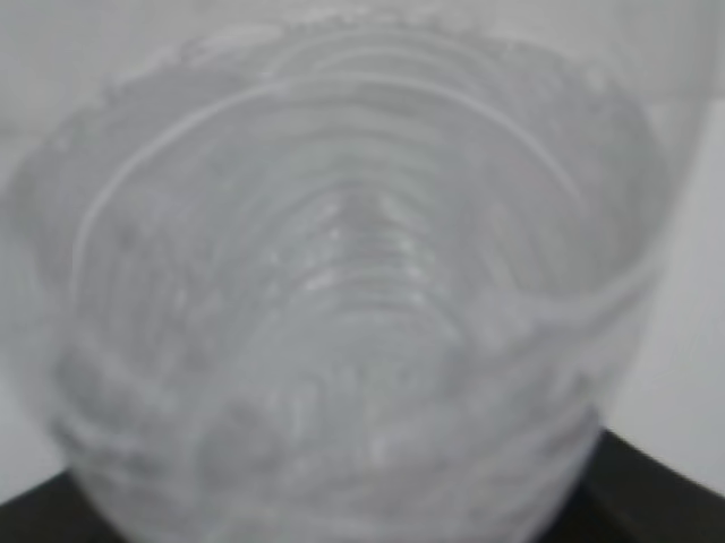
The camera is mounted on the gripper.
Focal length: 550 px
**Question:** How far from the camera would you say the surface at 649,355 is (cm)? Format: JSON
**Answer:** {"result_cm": 24.0}

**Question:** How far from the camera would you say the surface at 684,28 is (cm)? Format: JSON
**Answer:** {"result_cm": 37.6}

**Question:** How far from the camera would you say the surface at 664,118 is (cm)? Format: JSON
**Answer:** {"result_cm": 38.6}

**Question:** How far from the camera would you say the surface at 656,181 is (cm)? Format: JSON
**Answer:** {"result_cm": 33.0}

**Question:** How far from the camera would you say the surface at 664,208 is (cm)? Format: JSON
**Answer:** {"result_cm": 31.2}

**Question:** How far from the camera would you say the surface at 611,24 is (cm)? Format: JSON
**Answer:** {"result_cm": 37.7}

